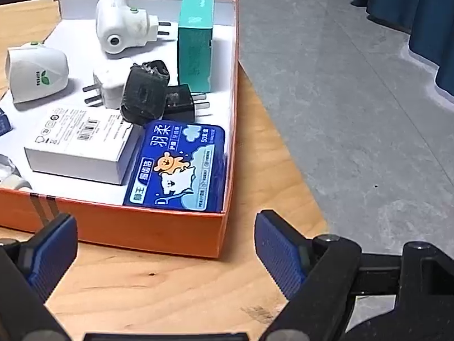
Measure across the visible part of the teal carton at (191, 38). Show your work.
True size ≈ 2.8 cm
Opposite edges: (178, 38), (212, 39)
Size in pixels = √((212 - 178)² + (39 - 38)²) = 34 px
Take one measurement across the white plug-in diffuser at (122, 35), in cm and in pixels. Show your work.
True size ≈ 5.6 cm
Opposite edges: (111, 54), (139, 8)
Size in pixels = √((139 - 111)² + (54 - 8)²) = 54 px
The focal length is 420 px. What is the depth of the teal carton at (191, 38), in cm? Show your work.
Distance from the camera = focal length × true size / size in pixels = 420 × 2.8 / 34 = 34.6 cm
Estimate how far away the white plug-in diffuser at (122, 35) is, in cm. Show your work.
Distance from the camera = focal length × true size / size in pixels = 420 × 5.6 / 54 = 43.6 cm
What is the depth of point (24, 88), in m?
0.354
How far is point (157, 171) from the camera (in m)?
0.265
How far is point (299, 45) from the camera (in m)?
1.199
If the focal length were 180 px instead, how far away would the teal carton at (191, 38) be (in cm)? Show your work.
Distance from the camera = focal length × true size / size in pixels = 180 × 2.8 / 34 = 14.8 cm
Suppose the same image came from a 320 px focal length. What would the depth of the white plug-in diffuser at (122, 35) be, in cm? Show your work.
Distance from the camera = focal length × true size / size in pixels = 320 × 5.6 / 54 = 33.2 cm
